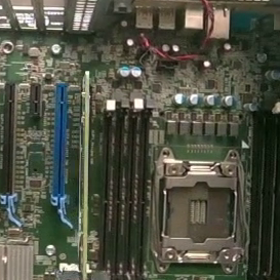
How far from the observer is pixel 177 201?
34.4 cm

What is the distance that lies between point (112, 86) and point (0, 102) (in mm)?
93

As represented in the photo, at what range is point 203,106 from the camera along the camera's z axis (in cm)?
34.8

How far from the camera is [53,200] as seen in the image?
1.039ft

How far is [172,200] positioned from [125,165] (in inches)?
1.91

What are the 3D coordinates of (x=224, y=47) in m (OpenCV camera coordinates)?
(0.068, -0.076, 0.349)

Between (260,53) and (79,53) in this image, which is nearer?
(79,53)

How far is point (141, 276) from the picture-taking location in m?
0.339

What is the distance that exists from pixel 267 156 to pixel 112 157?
0.130m

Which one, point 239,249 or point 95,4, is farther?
point 239,249

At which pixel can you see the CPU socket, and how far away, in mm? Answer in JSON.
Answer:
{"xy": [198, 210], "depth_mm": 348}

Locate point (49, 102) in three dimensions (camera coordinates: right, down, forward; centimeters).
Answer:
(-7.4, -3.0, 32.3)

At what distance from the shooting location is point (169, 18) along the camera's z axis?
1.060 feet

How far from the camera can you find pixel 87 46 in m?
0.328

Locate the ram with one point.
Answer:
(86, 169)

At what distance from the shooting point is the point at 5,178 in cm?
31.0

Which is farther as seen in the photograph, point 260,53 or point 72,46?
point 260,53

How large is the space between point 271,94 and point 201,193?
101 millimetres

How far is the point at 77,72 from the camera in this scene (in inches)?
12.88
